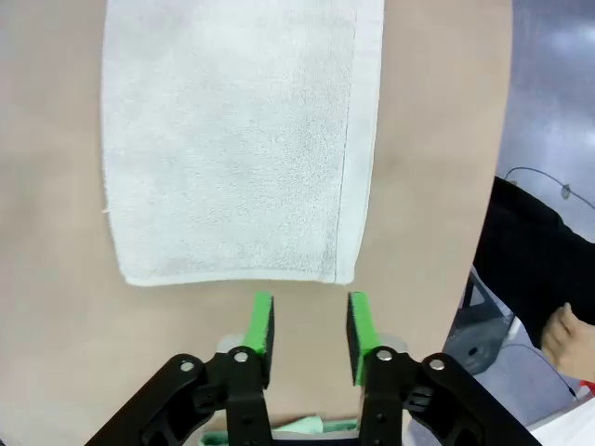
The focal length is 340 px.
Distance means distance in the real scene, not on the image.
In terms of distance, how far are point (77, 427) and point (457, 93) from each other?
49.7 centimetres

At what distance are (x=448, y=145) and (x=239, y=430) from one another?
21.9 cm

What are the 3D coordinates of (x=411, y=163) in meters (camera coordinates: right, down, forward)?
(0.077, -0.047, 0.219)

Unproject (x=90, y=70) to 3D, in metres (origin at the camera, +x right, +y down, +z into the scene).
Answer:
(-0.132, -0.103, 0.166)

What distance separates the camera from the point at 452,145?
0.218 metres

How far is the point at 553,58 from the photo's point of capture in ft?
3.436

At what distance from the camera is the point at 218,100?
187 mm

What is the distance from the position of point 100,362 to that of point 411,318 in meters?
0.278

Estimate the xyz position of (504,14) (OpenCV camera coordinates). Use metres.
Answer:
(0.157, -0.167, 0.182)

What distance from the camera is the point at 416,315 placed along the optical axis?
0.271m

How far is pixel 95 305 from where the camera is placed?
226mm

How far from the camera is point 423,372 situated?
9.5 cm

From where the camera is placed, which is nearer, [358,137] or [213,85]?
[213,85]

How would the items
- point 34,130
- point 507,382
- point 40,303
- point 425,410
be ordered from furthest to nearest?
1. point 507,382
2. point 40,303
3. point 34,130
4. point 425,410

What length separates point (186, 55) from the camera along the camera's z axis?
0.174 metres

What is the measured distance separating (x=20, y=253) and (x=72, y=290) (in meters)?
0.056

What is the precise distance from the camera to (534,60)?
1.048m

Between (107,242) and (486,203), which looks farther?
(486,203)

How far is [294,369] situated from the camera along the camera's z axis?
27.4 centimetres

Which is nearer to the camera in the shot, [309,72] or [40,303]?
[309,72]

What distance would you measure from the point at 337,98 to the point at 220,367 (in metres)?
0.166

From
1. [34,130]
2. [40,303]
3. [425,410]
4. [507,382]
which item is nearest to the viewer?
[425,410]

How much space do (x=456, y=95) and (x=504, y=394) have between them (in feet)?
7.950
